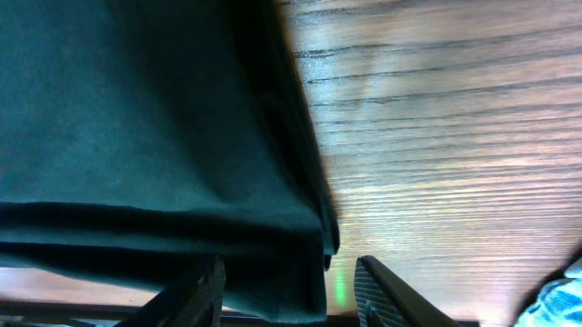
Looking at this wrist-camera photo, should the end effector go up or down to be pointed right at the black fabric at pixel (160, 167)?
A. up B. down
A
Tell me the sideways distance I'd have to cover to line up with the black fabric at pixel (160, 167).
A. 4.9 cm to the right B. 4.9 cm to the left
B
In the wrist camera image, does the gripper need to move up or down to point straight at the cloth at pixel (556, 308)?
A. up B. down
B
What's the left-right separation from the fingertips to the cloth at pixel (556, 308)?
A. 17.5 cm to the right B. 17.5 cm to the left
A
Give me the depth of the black fabric at pixel (160, 167).
A. 11.2 cm B. 17.7 cm C. 7.1 cm D. 27.9 cm
A
